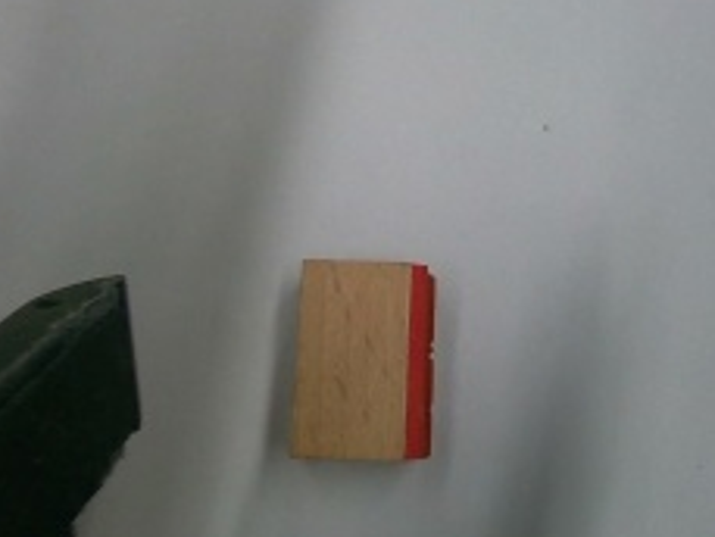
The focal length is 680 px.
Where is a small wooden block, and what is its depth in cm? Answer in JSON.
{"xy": [357, 360], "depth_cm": 12.3}
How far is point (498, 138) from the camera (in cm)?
14.8
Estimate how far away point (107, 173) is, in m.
0.15
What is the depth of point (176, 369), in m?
0.14
